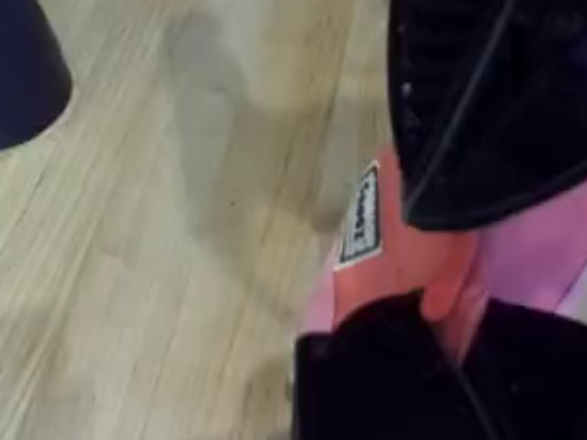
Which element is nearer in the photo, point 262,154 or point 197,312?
point 197,312

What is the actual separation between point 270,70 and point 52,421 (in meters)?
0.196

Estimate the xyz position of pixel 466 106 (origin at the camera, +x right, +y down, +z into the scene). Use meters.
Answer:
(0.035, -0.023, 0.144)

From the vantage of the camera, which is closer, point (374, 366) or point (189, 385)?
point (374, 366)

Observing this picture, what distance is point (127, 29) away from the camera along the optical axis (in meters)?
0.370

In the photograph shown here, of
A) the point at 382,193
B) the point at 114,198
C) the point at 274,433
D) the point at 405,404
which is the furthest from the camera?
the point at 114,198

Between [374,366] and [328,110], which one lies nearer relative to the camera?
[374,366]

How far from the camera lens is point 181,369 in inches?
10.42

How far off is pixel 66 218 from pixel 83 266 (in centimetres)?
2.6

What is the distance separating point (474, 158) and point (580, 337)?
0.055 metres

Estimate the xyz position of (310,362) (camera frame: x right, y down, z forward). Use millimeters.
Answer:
(4, 32, 155)

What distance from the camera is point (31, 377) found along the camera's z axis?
0.860ft

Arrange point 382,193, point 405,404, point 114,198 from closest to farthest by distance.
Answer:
point 405,404 → point 382,193 → point 114,198

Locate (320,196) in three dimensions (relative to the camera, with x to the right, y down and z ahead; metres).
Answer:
(0.012, -0.010, 0.310)

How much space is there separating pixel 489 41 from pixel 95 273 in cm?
19.9

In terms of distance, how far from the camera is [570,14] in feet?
0.357

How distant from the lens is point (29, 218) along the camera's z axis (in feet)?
0.995

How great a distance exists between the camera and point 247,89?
1.138 feet

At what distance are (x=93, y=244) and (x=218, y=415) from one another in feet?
0.307

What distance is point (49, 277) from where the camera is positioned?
0.287 m

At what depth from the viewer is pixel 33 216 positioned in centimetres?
30.4

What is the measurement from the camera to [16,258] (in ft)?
0.957
